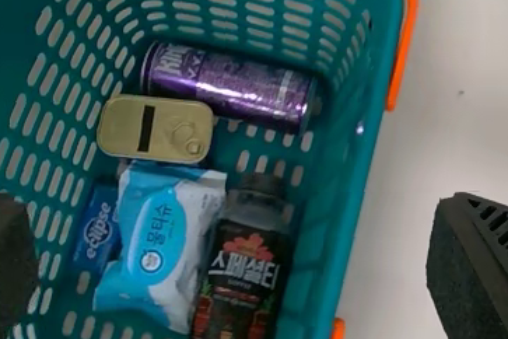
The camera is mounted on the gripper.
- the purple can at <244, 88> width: 5 centimetres.
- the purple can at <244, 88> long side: 15 centimetres.
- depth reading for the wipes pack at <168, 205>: 46 centimetres.
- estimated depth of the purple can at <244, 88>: 48 centimetres.
